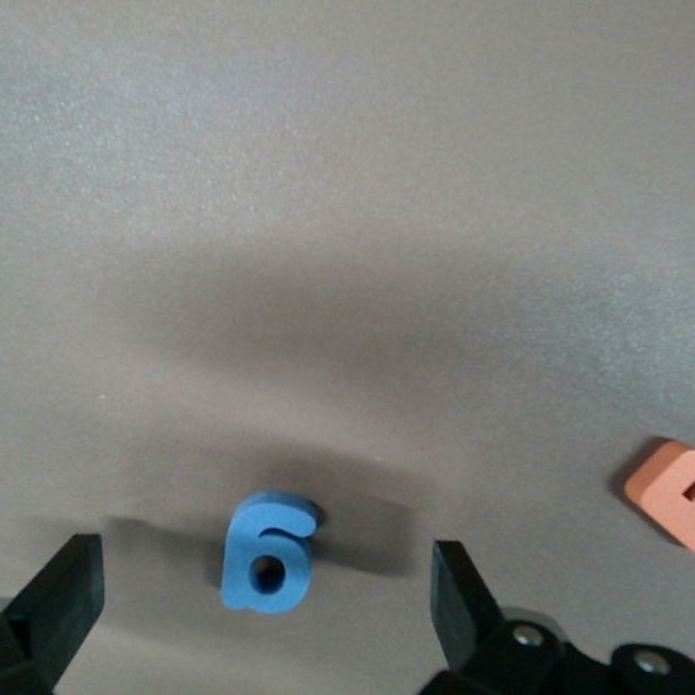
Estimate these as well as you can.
whats the distance gripper tips -> the blue foam letter
=> Distance is 1.9 centimetres.
